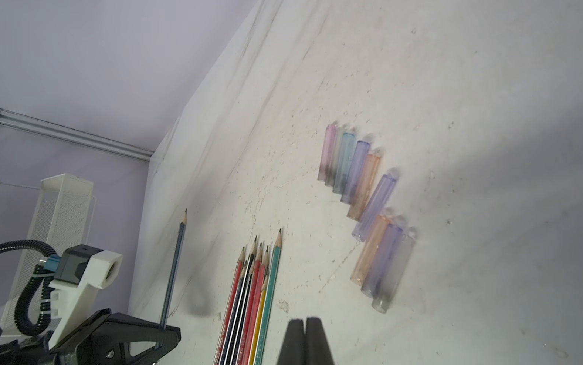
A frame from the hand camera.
Measured from the camera, point 396,62 is 18.8 cm away.
The photo places point 505,53 at a depth of 13.4 cm.
distance from point 159,297 to point 238,115 is roughly 38.7 cm
Between point 159,297 and point 571,78, the one closer to the camera is point 571,78.
For point 238,115 versus point 561,248, closer to the camera is point 561,248.
